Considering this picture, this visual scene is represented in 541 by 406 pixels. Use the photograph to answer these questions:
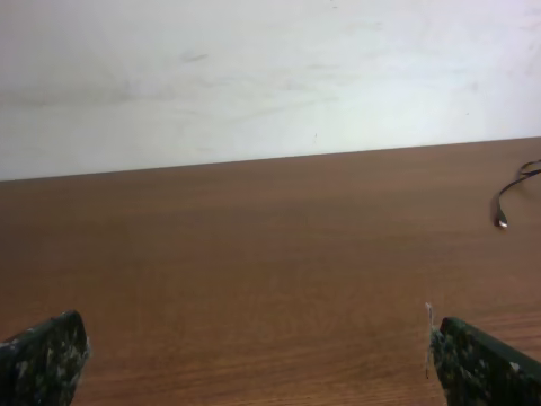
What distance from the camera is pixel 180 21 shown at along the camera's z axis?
0.52 m

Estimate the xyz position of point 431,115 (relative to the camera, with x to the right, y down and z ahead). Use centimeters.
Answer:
(27.5, -14.9, 62.6)

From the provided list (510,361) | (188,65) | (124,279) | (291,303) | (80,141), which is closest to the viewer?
(510,361)

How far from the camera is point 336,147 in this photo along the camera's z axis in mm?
637

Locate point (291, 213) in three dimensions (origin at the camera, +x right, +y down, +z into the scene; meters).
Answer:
(0.027, 0.014, 0.470)

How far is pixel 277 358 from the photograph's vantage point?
284 mm

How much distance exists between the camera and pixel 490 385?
2.97 inches

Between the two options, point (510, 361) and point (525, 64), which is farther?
point (525, 64)

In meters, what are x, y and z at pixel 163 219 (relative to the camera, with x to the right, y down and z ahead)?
(-0.138, 0.021, 0.474)

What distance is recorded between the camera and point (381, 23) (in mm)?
548

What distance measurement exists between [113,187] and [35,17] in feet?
0.84

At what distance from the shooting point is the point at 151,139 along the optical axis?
59.9 cm

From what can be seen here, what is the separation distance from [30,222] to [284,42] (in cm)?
43.7

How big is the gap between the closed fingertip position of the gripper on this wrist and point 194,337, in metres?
0.23

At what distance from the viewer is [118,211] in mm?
497

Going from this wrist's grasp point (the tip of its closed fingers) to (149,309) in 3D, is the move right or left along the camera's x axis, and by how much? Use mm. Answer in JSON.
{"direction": "left", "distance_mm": 110}

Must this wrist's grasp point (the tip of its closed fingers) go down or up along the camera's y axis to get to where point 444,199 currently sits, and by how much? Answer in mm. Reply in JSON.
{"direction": "up", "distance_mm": 39}

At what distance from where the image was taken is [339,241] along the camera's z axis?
41.4 cm

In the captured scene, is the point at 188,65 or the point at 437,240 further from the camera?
the point at 188,65

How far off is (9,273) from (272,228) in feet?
0.96

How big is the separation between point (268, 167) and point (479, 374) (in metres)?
0.53

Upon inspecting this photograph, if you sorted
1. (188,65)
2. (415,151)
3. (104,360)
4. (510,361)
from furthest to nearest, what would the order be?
1. (415,151)
2. (188,65)
3. (104,360)
4. (510,361)

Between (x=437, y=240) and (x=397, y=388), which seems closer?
(x=397, y=388)

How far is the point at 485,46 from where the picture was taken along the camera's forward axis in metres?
0.58

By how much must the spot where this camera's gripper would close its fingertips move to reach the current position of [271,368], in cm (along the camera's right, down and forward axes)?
(0.2, 9.2, 18.2)

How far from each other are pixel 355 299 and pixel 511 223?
0.23 m

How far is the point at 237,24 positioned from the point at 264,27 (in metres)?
0.04
